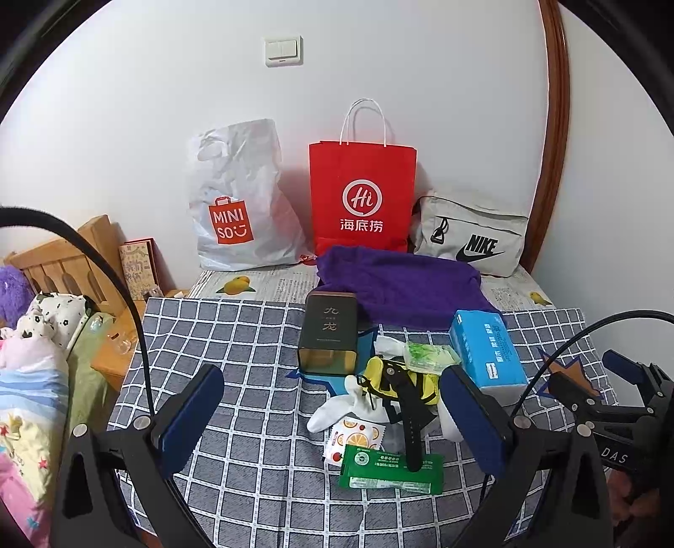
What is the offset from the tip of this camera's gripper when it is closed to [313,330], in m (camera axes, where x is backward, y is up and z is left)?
(-0.222, -0.017, 0.026)

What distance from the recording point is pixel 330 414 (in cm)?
28.7

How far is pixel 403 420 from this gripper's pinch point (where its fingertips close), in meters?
0.199

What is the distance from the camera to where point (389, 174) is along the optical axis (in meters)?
0.494

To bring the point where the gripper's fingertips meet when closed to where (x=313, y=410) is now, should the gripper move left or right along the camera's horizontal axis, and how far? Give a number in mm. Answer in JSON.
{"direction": "left", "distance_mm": 24}

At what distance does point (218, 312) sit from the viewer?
44.2cm

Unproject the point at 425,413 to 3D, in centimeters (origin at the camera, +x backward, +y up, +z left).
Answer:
(-27.5, -14.6, -11.3)

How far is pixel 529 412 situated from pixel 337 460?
29.1 cm

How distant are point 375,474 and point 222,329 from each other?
33.5 centimetres

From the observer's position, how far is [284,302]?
467 mm

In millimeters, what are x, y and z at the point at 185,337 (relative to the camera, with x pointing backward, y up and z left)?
(-402, -80, 262)

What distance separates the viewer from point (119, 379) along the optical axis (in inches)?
19.51

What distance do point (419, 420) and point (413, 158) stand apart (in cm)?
48.0

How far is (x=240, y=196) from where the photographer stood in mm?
449

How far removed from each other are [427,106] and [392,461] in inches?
28.83

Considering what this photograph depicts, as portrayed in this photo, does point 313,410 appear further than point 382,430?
Yes

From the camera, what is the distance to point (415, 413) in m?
0.273

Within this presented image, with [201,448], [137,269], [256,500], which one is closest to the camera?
[256,500]

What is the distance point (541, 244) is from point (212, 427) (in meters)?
1.007

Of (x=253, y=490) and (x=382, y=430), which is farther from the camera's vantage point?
(x=382, y=430)

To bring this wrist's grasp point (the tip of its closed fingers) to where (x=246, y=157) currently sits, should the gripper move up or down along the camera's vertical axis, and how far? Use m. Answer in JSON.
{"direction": "up", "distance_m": 0.286}

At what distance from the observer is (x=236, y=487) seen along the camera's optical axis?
22.1 centimetres

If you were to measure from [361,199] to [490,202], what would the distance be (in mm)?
370

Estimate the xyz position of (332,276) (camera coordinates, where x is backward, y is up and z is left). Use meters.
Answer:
(-0.522, 0.032, -0.001)

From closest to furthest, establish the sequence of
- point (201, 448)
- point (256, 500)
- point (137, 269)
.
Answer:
point (256, 500)
point (201, 448)
point (137, 269)

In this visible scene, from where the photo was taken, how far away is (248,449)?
26.2cm
